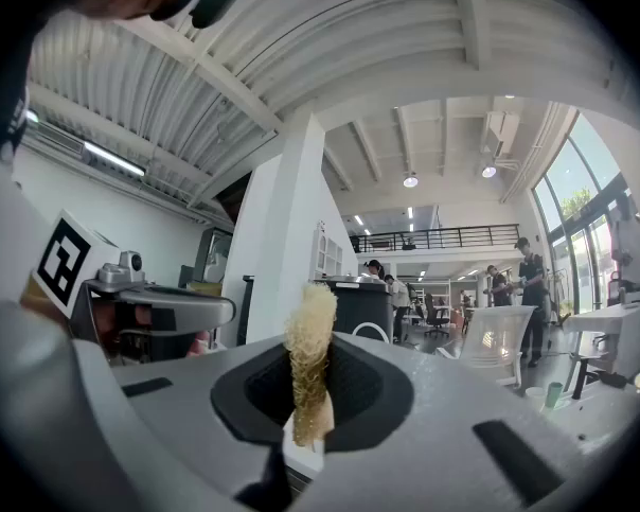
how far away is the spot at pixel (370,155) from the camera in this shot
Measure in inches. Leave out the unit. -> 193.1
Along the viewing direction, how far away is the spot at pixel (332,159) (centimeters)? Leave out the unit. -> 512.9
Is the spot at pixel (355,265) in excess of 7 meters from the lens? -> no
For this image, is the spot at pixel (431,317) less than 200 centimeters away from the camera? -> no
